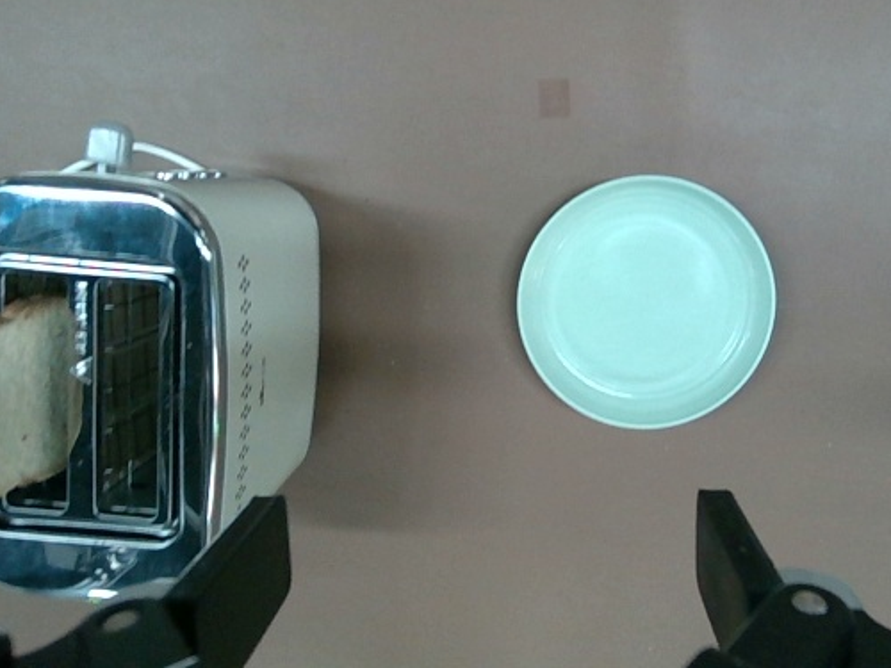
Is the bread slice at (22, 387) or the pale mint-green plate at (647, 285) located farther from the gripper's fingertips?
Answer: pale mint-green plate
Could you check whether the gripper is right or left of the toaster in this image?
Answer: right
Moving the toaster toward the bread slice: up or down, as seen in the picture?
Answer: down
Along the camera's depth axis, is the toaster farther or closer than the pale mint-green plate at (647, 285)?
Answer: closer
